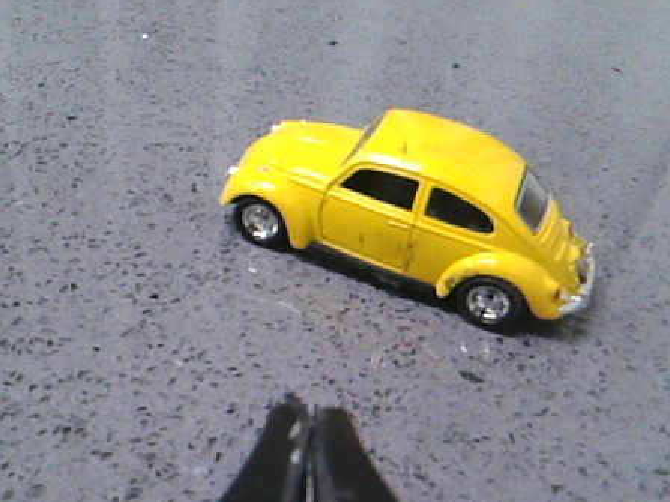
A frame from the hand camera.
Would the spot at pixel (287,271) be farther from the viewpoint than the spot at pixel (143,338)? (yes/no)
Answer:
yes
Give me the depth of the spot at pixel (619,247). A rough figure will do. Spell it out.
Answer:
ten inches
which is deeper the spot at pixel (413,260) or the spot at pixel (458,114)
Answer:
the spot at pixel (458,114)
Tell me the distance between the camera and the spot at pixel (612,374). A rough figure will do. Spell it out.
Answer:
eight inches
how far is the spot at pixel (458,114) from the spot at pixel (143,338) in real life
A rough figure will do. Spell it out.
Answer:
seven inches
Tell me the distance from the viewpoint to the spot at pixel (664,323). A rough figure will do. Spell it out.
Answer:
nine inches
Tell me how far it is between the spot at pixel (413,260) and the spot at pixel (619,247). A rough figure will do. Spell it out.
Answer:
three inches
